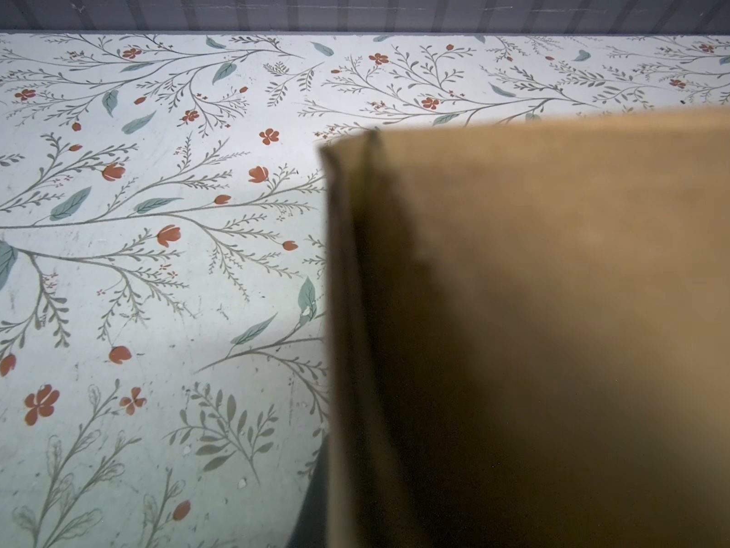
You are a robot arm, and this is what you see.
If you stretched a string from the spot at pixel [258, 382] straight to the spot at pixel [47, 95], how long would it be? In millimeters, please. My estimate is 300 mm.
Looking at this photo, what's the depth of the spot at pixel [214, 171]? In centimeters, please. Maybe 22.2 cm.
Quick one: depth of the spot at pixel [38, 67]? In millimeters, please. 255 mm.
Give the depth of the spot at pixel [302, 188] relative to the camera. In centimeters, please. Roughly 22.3 cm from the viewpoint.
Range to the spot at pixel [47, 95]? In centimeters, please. Roughly 24.0 cm from the viewpoint.
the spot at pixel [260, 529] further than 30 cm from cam No
